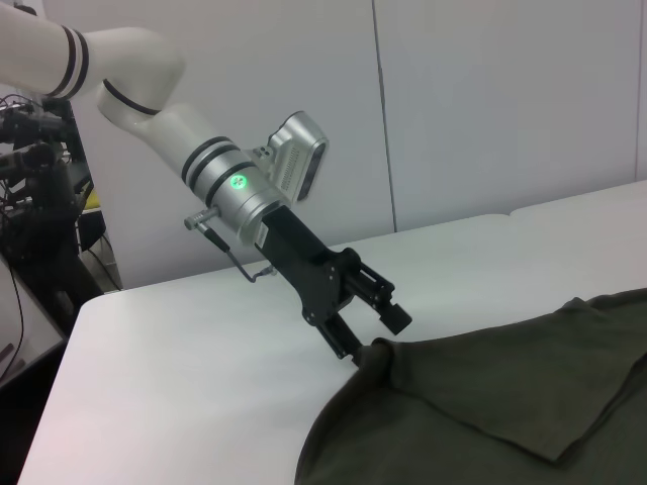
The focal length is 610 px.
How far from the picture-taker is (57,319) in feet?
7.126

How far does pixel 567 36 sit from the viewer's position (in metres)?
0.862

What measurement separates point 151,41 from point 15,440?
1.695 ft

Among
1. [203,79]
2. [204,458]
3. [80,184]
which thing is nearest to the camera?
[204,458]

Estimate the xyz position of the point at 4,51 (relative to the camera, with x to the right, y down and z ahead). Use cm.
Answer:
(-21.9, -13.0, 41.6)

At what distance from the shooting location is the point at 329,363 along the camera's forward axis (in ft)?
1.902

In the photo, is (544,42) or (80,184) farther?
(80,184)

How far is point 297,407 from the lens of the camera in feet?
1.713

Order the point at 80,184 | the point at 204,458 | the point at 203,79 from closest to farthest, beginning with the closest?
the point at 204,458, the point at 203,79, the point at 80,184

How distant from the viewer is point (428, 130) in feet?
2.884

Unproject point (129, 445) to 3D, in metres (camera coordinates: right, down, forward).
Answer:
(-0.164, 0.165, 0.508)

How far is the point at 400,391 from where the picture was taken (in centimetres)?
50.6

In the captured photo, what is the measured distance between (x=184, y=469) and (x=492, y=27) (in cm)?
68.1

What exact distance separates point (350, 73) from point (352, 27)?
0.057 metres

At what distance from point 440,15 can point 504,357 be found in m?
0.497

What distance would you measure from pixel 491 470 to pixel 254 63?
1.934 feet

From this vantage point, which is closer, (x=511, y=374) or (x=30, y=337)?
(x=511, y=374)

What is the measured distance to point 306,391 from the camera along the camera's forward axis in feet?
1.778

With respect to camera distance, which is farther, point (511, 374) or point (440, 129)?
point (440, 129)

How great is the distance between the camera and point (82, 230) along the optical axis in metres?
2.435

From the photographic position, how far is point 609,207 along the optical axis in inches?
33.82

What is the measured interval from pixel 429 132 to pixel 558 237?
234mm

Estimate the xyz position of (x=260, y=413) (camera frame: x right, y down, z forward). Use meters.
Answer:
(-0.059, 0.144, 0.522)
